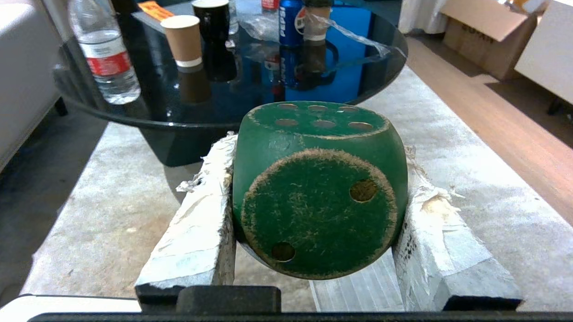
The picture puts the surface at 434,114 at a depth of 1331 millimetres.
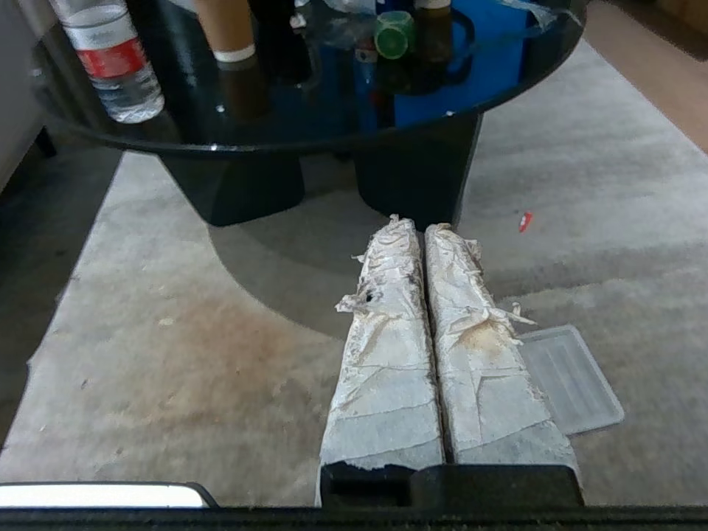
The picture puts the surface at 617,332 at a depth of 830 millimetres.
